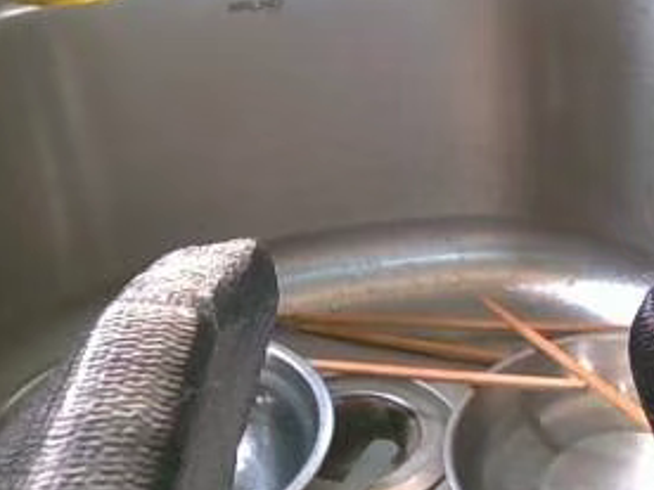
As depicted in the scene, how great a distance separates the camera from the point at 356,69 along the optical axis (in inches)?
21.23

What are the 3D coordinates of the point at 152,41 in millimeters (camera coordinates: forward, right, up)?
(513, -93, 109)

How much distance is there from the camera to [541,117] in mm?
532

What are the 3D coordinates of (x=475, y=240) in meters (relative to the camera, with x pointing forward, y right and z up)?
(0.575, 0.089, 0.003)

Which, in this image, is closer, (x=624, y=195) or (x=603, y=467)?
(x=603, y=467)

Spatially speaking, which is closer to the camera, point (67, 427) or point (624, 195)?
point (67, 427)

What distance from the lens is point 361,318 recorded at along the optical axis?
55.4cm

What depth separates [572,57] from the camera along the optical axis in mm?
508

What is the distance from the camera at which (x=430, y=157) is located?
22.19 inches

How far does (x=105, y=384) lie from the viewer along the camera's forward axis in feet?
0.23

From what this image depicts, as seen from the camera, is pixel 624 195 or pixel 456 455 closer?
pixel 456 455

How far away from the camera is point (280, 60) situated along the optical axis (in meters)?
0.53

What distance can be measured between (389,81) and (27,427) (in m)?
0.49

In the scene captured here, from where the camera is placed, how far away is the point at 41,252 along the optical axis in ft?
1.67

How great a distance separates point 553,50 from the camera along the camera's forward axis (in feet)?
1.68

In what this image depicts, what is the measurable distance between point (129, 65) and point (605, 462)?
31.3 cm

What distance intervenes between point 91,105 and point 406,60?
174mm

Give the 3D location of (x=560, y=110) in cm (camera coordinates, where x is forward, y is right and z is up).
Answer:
(52.4, 13.0, 7.5)

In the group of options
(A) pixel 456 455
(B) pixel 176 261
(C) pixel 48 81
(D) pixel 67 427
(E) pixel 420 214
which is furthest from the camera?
(E) pixel 420 214

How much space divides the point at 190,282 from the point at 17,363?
17.38 inches

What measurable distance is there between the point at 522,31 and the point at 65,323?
0.960ft

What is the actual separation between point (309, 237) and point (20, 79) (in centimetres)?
18.9

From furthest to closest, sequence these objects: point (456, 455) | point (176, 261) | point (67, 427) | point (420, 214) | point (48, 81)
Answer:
point (420, 214) > point (48, 81) > point (456, 455) > point (176, 261) > point (67, 427)
